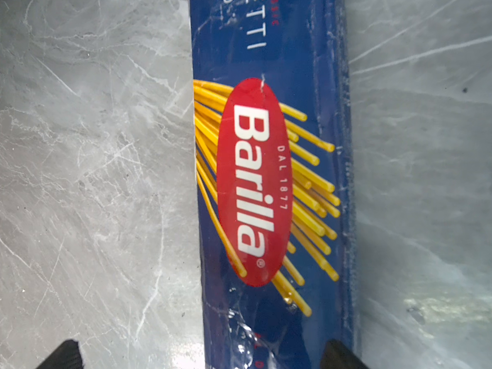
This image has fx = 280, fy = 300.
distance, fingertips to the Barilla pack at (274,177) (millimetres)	68
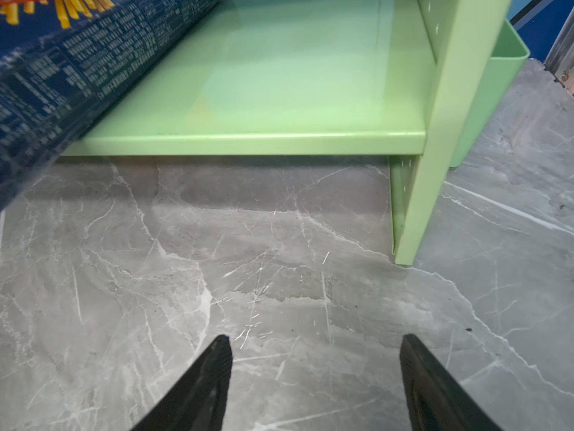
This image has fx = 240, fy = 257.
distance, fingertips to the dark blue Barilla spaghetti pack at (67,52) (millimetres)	168
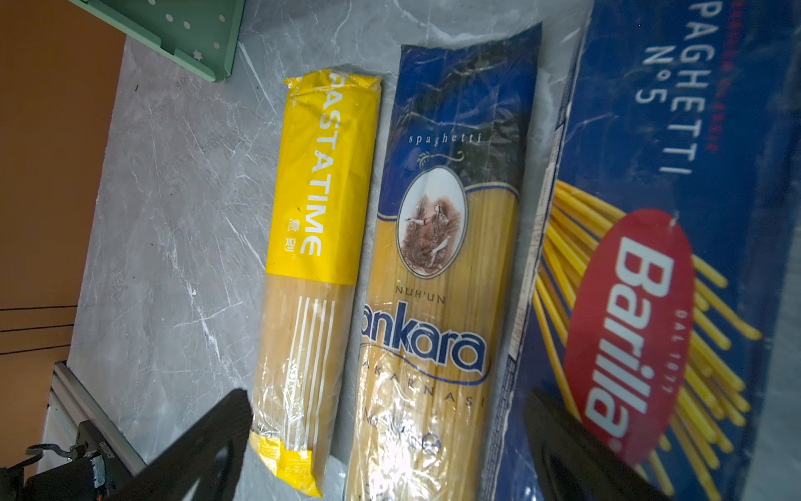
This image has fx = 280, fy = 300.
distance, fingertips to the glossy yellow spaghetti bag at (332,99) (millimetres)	185
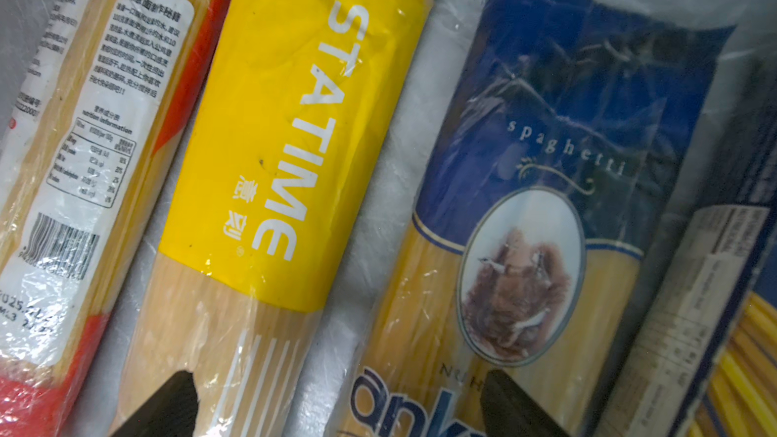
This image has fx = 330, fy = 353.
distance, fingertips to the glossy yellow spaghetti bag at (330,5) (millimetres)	127
